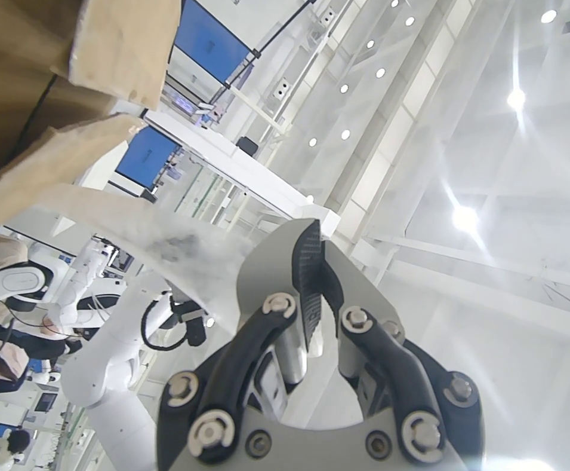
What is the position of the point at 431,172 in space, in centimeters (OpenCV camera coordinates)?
(305.5, -133.2, 569.5)

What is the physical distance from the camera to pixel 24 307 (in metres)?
1.66

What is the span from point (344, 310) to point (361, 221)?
711.1 centimetres

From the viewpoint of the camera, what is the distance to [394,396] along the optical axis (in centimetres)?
6.5

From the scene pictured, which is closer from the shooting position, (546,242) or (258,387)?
(258,387)

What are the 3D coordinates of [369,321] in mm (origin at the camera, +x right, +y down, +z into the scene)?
(25, 26, 83)

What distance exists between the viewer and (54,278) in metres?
1.65

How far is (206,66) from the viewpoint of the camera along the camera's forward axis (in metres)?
4.52

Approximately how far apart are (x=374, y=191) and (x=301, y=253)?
705.9 centimetres

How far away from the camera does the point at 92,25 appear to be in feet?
0.33

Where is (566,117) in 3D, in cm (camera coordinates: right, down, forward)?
(437.8, -187.6, 380.5)

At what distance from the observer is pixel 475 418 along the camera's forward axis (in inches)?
2.36

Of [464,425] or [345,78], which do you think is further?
[345,78]

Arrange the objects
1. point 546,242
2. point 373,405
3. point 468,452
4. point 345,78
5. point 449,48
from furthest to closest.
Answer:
point 345,78 → point 449,48 → point 546,242 → point 373,405 → point 468,452

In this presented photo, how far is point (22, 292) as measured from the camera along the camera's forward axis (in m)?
1.57

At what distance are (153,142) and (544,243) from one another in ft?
24.34

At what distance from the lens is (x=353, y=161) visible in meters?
6.84

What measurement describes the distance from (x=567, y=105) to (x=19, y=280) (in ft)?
21.82

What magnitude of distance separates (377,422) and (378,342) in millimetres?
21

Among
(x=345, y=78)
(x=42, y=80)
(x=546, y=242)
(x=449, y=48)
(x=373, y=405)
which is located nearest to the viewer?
(x=373, y=405)

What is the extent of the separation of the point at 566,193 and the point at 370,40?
19.273 ft

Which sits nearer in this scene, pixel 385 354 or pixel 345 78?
pixel 385 354

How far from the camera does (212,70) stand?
4.55 meters
